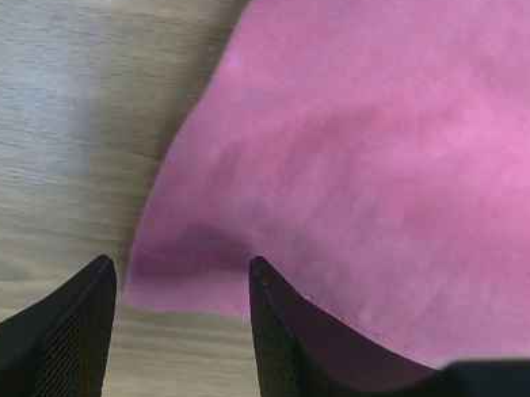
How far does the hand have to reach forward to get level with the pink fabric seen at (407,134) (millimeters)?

Approximately 25 millimeters

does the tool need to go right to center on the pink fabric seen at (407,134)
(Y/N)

Y

